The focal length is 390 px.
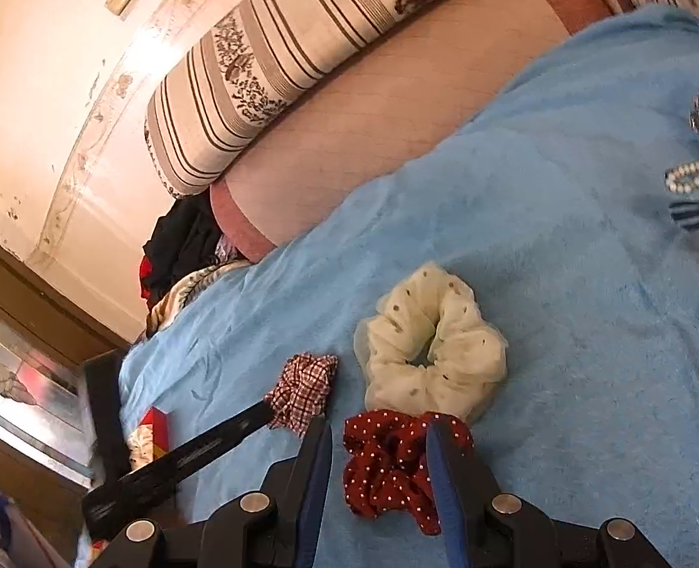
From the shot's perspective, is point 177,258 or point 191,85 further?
point 177,258

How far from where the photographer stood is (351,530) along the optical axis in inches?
8.39

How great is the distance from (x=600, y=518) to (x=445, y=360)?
13.4cm

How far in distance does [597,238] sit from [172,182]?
0.67m

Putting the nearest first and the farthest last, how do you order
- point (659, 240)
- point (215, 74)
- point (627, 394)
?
1. point (627, 394)
2. point (659, 240)
3. point (215, 74)

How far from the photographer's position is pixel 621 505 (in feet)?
0.39

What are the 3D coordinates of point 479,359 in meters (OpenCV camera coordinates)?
(0.077, 0.044, 0.216)

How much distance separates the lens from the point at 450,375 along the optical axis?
224 mm

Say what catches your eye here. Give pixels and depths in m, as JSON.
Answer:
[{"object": "red dotted scrunchie", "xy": [390, 467], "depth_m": 0.193}]

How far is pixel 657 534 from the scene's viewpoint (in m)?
0.10

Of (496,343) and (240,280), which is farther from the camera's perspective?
(240,280)

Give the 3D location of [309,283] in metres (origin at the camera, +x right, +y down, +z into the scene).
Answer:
(-0.049, -0.001, 0.474)

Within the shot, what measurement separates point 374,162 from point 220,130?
0.832 feet

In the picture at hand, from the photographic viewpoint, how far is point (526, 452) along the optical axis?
175mm

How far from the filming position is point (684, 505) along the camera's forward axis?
0.10 m

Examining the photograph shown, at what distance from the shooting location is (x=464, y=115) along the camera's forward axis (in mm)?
520

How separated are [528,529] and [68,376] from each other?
1476 mm

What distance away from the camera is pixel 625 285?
187mm
